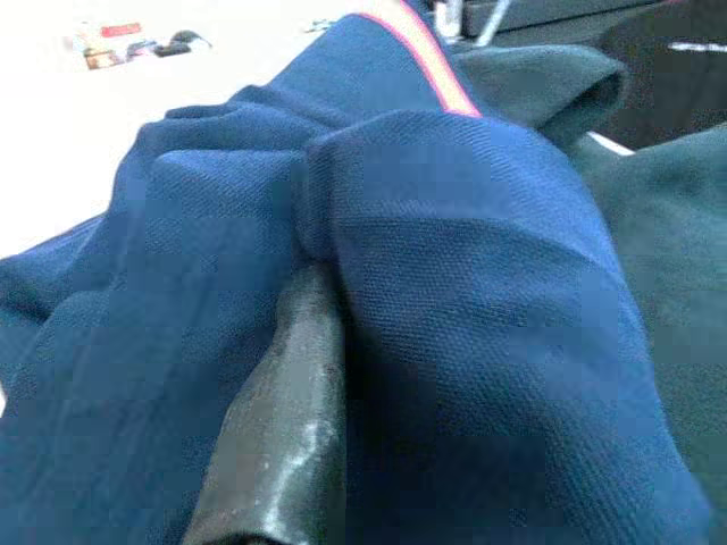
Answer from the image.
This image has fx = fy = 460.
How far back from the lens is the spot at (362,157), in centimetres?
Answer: 8.3 centimetres
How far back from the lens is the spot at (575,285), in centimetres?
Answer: 7.0 centimetres
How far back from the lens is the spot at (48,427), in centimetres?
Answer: 9.1 centimetres
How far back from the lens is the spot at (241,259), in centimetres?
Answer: 9.6 centimetres
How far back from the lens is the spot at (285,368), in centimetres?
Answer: 6.4 centimetres
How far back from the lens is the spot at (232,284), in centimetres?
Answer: 9.5 centimetres
